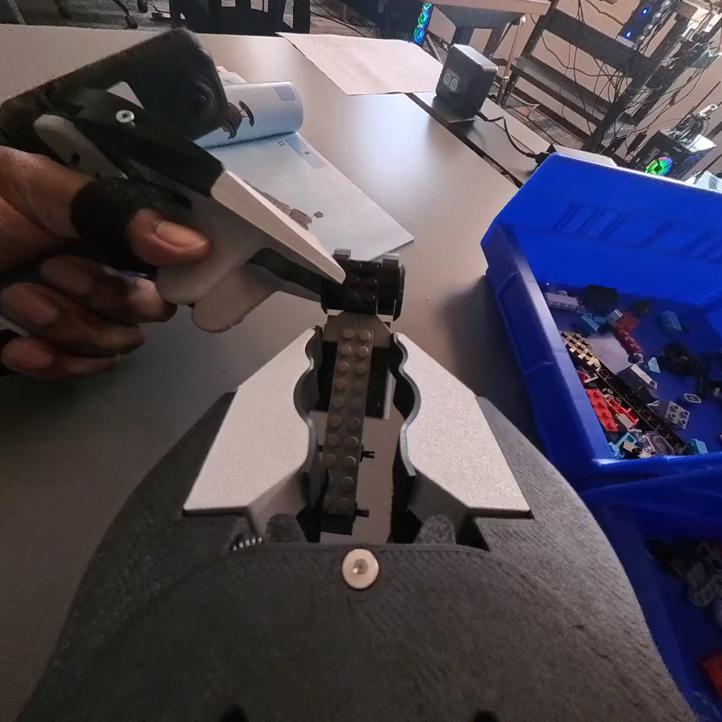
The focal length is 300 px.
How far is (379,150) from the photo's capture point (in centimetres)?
37.0

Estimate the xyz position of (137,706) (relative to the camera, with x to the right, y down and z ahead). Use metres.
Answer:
(-0.028, 0.043, 0.037)

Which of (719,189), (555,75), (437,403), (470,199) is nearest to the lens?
(437,403)

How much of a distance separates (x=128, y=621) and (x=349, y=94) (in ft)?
1.857

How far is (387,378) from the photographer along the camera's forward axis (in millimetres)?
139

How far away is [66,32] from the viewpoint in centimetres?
35.3

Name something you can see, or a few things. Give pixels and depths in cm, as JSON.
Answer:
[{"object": "table", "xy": [430, 203], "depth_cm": 33.6}, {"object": "lego build", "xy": [348, 410], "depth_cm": 13.1}, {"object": "paper sheet", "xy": [363, 62], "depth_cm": 50.0}, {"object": "open instruction booklet", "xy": [324, 183], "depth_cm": 31.1}]

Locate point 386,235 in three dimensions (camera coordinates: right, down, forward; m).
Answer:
(0.024, -0.120, 0.290)

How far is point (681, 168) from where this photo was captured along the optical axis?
76.34 inches

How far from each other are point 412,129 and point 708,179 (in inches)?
89.01

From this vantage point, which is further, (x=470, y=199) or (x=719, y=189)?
(x=719, y=189)

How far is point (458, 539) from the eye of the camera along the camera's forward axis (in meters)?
0.068

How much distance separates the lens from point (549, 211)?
0.248m

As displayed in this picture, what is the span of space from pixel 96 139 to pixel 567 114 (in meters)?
4.177

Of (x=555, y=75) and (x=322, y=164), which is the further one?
(x=555, y=75)

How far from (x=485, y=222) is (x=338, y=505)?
13.41 inches

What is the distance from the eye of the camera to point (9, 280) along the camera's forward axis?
0.131 m

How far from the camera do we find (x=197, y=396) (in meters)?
0.181
